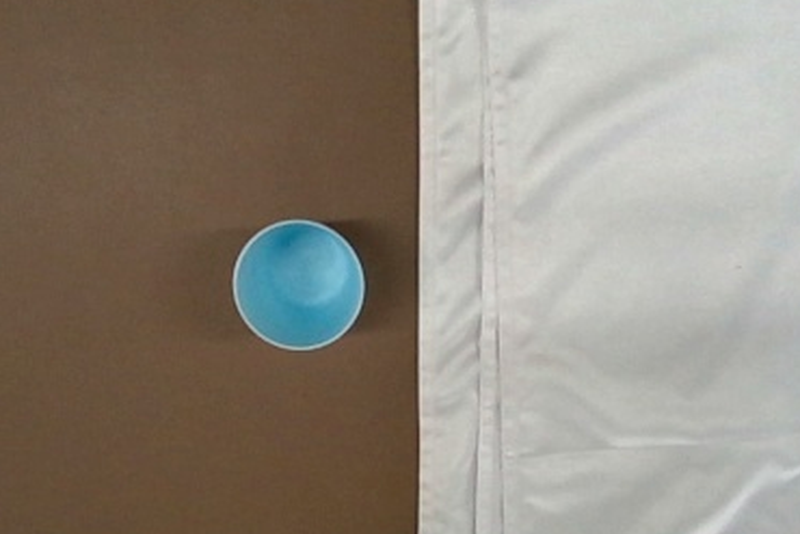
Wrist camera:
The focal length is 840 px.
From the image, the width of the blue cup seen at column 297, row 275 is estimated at 8cm.
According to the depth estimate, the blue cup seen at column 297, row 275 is 56cm from the camera.
